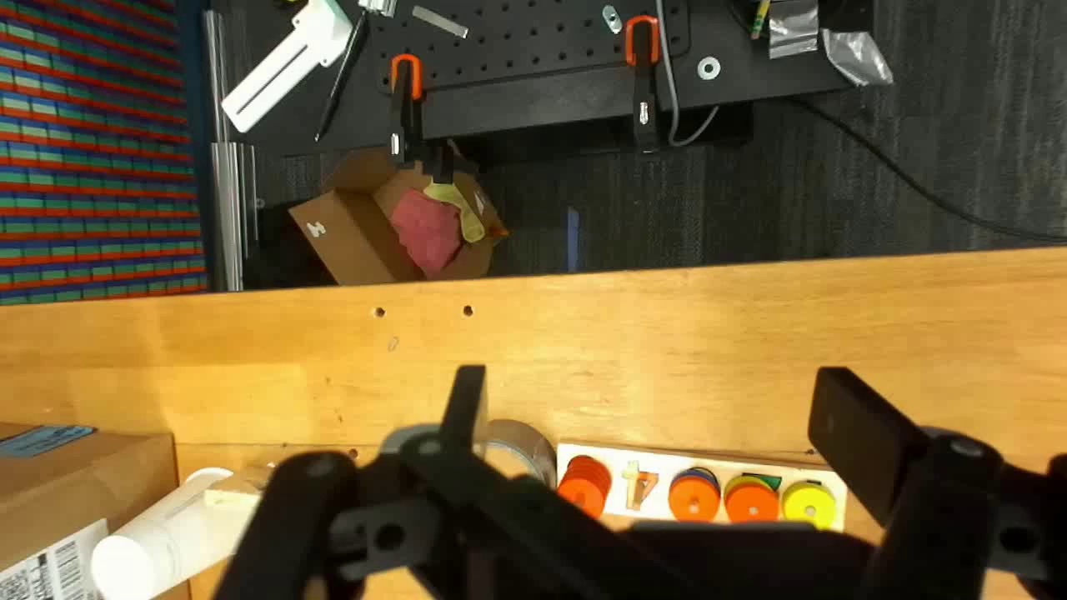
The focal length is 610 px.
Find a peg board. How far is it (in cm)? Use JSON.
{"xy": [535, 36], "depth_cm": 55.8}
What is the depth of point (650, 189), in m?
1.36
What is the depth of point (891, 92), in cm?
122.2
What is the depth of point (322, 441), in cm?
56.0
